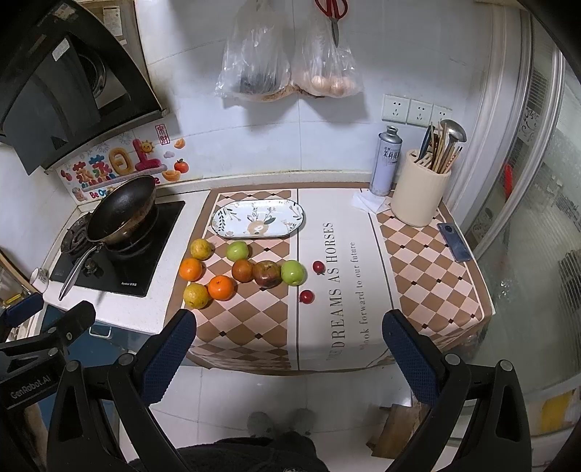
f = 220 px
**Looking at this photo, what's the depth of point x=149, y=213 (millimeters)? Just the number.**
601

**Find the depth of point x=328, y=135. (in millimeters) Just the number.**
650

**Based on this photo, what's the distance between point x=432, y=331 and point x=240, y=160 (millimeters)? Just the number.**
774

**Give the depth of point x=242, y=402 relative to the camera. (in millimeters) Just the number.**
957

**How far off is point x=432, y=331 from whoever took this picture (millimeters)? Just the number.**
428

